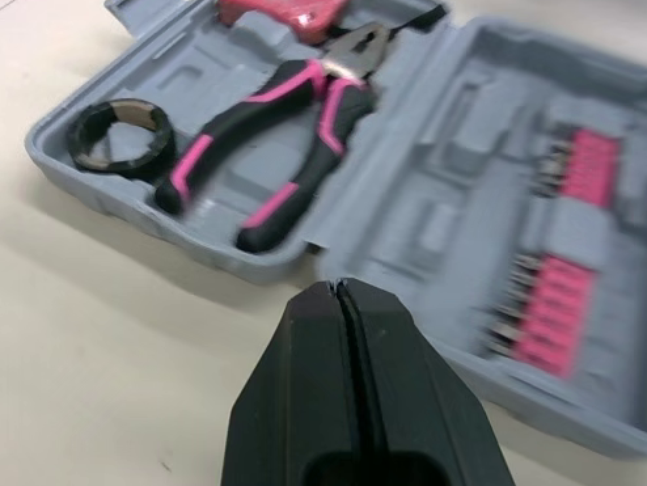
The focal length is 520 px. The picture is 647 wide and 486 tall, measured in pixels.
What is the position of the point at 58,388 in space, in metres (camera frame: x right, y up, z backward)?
(-0.086, -0.047, -0.160)

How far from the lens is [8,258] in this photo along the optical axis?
18.6 cm

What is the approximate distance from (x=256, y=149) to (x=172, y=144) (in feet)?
0.112

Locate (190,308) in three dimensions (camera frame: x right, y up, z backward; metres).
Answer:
(-0.047, -0.023, -0.180)

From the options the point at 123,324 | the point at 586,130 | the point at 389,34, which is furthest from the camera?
the point at 389,34

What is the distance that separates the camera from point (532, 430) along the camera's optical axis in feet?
0.539

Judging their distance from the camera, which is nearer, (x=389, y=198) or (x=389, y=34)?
(x=389, y=198)

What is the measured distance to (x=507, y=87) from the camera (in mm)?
248

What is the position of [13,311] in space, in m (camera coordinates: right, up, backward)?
(-0.109, -0.024, -0.174)

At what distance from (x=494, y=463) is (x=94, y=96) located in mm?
216

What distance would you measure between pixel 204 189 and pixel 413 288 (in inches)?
3.46

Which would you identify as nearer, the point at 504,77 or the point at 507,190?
the point at 507,190

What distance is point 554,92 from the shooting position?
257mm

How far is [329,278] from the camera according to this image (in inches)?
6.82

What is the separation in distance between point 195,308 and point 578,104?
0.192 m

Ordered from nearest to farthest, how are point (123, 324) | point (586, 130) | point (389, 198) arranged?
point (123, 324) < point (389, 198) < point (586, 130)

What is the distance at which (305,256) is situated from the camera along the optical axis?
191mm

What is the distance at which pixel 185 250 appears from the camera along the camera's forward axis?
0.194 m

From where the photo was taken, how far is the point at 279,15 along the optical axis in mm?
262

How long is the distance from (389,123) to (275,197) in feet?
0.218

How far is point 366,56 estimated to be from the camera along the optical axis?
0.254 meters

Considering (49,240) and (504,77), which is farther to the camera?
(504,77)

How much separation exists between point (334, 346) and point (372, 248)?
11.9 centimetres
